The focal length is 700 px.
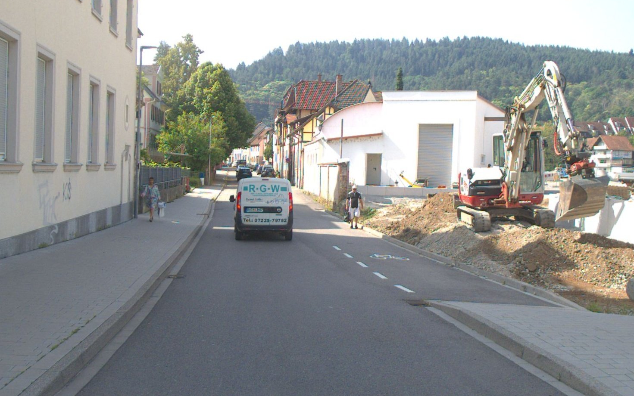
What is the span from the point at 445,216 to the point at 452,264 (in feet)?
27.3

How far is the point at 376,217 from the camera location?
32.1 metres

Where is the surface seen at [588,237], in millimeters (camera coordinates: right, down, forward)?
(5909, 821, 15307)

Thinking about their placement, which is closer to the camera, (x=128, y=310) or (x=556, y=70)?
(x=128, y=310)

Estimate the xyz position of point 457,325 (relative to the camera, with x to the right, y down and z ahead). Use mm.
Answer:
(1658, 1432, 8263)

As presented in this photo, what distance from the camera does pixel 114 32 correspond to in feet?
70.6

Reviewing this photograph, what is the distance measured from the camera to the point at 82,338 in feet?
21.6

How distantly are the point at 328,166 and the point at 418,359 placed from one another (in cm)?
3536

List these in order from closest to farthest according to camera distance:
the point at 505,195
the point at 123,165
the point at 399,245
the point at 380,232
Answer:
the point at 505,195 → the point at 399,245 → the point at 123,165 → the point at 380,232

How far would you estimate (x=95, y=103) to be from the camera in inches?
780

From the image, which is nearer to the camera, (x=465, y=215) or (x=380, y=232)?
(x=465, y=215)

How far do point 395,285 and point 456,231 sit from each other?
767 cm

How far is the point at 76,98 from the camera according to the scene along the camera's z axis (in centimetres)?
1746

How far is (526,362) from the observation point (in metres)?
6.59

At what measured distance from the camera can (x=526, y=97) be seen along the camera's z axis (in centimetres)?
1740

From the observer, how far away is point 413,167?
45490 millimetres

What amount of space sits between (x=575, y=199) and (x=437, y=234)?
5.86 meters

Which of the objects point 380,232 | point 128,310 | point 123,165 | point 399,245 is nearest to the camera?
point 128,310

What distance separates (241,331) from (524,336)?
2989mm

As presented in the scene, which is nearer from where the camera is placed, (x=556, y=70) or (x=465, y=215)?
(x=556, y=70)

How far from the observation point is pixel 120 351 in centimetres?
668

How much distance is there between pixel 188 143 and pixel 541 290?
57.8 metres

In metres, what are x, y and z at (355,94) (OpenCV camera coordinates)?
(4.01, -10.27, 72.18)
